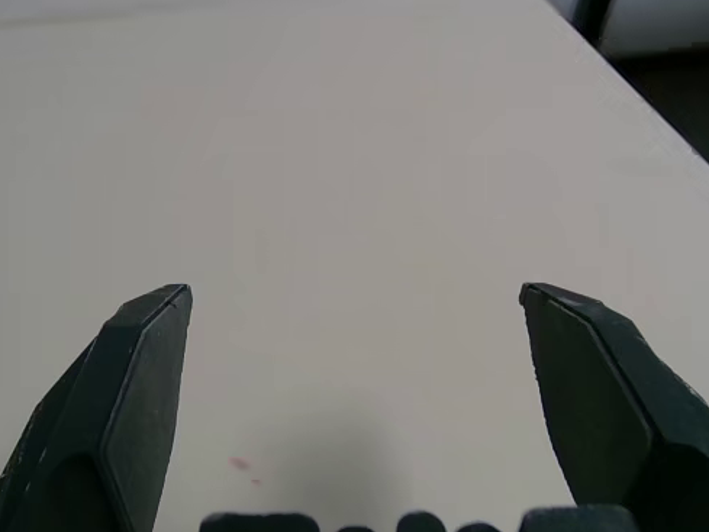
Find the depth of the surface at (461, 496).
~157 mm
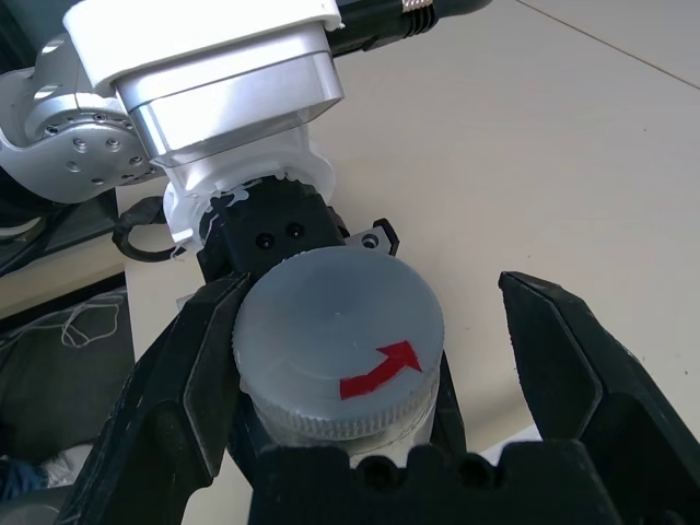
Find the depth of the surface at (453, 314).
~272 mm
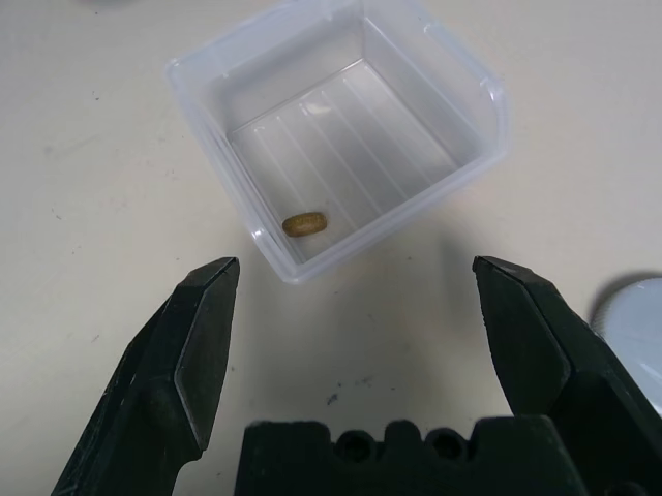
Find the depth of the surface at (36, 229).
~172 mm
